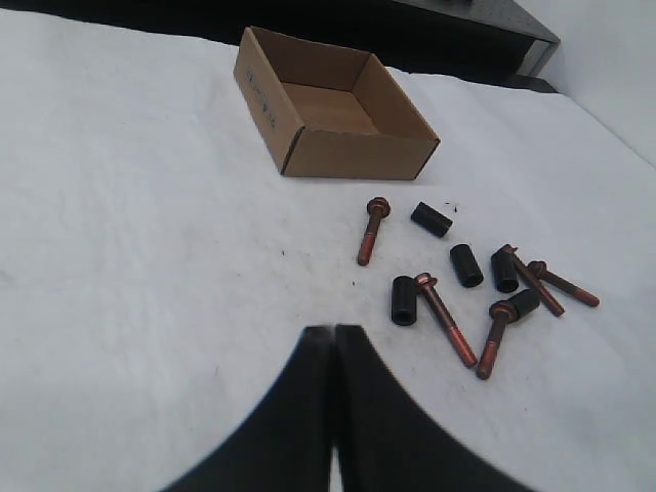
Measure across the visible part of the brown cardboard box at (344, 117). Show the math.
True size ≈ 18.3 cm
Opposite edges: (243, 95), (437, 138)
Apparent size = √((437 − 243)² + (138 − 95)²) = 199 px
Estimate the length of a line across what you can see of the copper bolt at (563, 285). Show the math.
True size ≈ 6.9 cm
Opposite edges: (529, 262), (594, 306)
Apparent size = √((594 − 529)² + (306 − 262)²) = 78 px
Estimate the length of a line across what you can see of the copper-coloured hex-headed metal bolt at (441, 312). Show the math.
True size ≈ 7.3 cm
Opposite edges: (422, 274), (469, 367)
Apparent size = √((469 − 422)² + (367 − 274)²) = 104 px
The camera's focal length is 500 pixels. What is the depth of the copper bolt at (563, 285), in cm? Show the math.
Depth = focal length × true size ÷ apparent size = 500 × 6.9 ÷ 78 = 44.2 cm
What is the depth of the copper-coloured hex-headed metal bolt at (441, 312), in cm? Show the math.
Depth = focal length × true size ÷ apparent size = 500 × 7.3 ÷ 104 = 35.1 cm
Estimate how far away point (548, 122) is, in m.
0.742
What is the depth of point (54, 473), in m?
0.212
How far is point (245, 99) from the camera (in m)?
0.471
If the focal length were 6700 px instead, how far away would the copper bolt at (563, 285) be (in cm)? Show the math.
Depth = focal length × true size ÷ apparent size = 6700 × 6.9 ÷ 78 = 592.7 cm
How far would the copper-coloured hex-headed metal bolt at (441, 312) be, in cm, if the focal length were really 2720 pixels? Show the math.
Depth = focal length × true size ÷ apparent size = 2720 × 7.3 ÷ 104 = 190.9 cm
